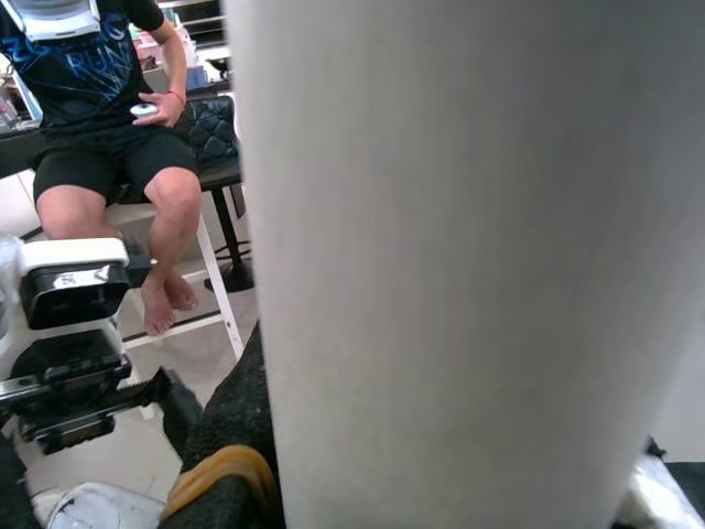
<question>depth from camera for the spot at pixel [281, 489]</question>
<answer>approximately 0.068 metres</answer>
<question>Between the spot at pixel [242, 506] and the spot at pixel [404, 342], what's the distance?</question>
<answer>approximately 0.034 metres</answer>
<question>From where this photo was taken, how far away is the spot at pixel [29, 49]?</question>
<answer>approximately 1.002 metres</answer>
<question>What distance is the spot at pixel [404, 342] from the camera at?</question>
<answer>approximately 0.054 metres</answer>
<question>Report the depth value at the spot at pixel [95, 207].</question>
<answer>approximately 1.035 metres</answer>
